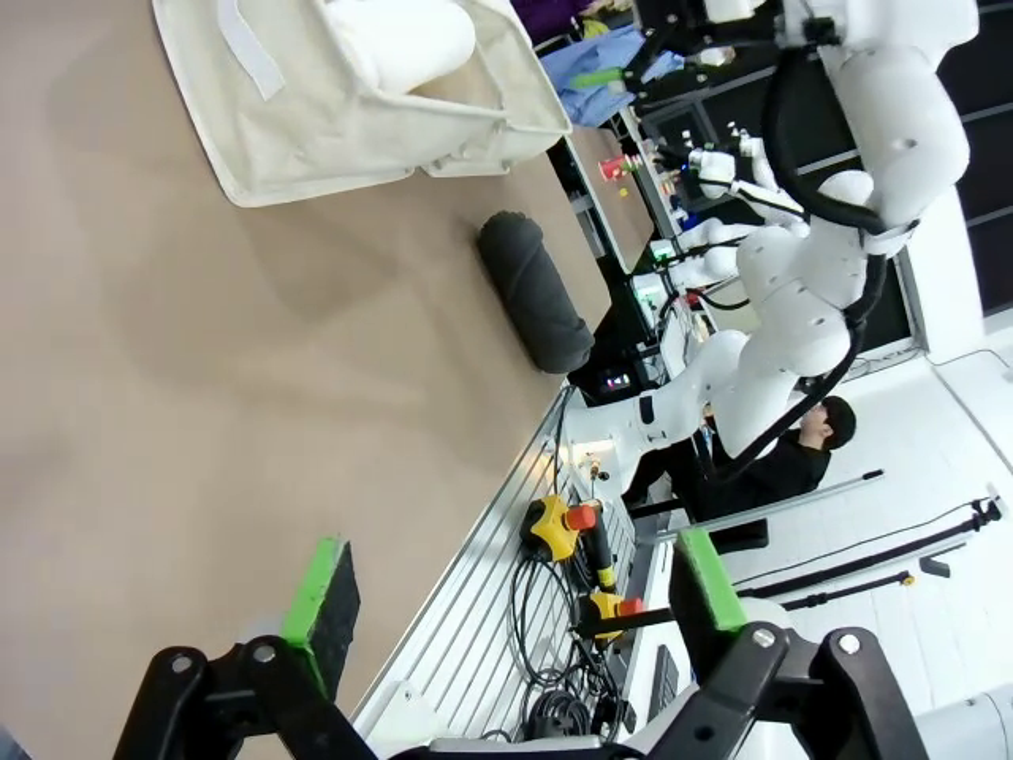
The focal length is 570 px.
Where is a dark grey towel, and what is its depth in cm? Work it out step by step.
Location: (557, 339)
Endpoints: (497, 216), (572, 370)
Span in pixels = sqrt((572 - 497)^2 + (370 - 216)^2) = 171 px
True span: about 21.0 cm
Depth = focal length * true span / span in pixels = 570 * 21.0 / 171 = 70.0 cm
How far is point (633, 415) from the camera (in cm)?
106.5
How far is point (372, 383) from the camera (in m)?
0.446
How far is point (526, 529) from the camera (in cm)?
87.2
